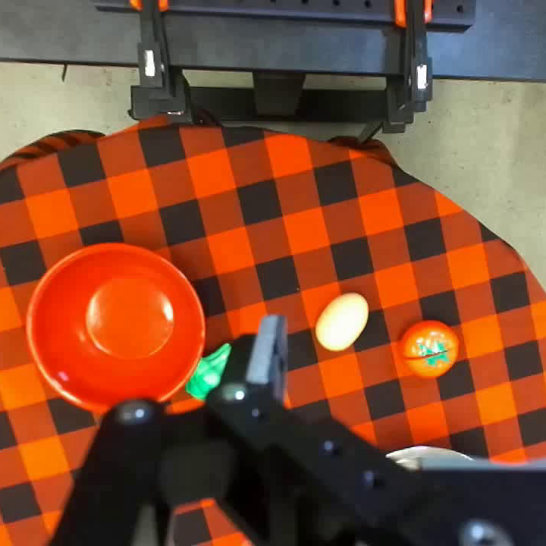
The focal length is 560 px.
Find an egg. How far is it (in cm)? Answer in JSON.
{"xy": [342, 323], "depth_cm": 56.6}
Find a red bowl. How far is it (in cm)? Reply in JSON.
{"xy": [116, 323], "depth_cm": 57.5}
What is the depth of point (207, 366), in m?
0.57
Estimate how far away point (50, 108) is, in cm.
123.1
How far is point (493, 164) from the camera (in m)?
1.37
